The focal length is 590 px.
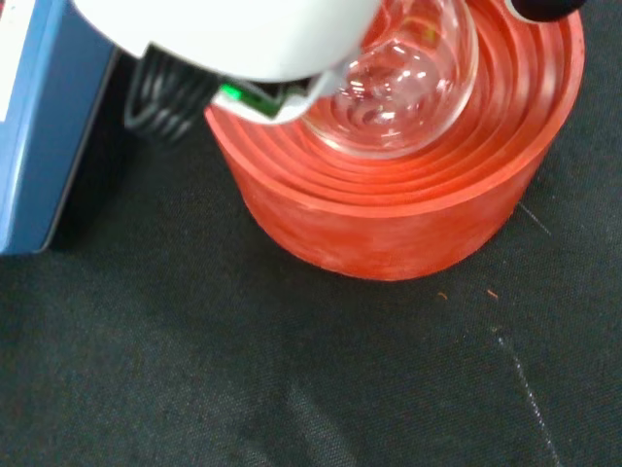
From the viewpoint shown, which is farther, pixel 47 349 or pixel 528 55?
pixel 47 349

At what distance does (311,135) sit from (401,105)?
0.024m

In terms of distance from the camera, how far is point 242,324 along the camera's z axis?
0.172m

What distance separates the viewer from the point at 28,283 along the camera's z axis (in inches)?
7.16

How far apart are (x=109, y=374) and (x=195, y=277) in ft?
0.118

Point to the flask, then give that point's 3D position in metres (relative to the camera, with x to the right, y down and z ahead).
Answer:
(403, 88), at (0.023, -0.037, 0.150)

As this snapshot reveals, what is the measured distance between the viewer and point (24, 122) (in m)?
0.156

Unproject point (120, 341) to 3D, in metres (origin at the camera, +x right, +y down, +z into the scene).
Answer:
(-0.056, 0.031, 0.173)

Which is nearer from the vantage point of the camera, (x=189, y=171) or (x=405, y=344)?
(x=405, y=344)

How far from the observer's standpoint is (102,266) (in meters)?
0.182

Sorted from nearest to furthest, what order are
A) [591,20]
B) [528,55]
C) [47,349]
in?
[528,55], [47,349], [591,20]

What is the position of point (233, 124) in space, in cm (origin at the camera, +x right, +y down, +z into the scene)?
(-1.9, -2.7, 14.4)

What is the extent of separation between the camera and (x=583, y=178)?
0.588 ft

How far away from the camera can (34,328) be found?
0.176m

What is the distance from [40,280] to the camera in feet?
0.597

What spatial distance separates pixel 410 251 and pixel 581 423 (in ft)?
0.207

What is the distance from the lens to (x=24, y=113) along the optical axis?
156 millimetres
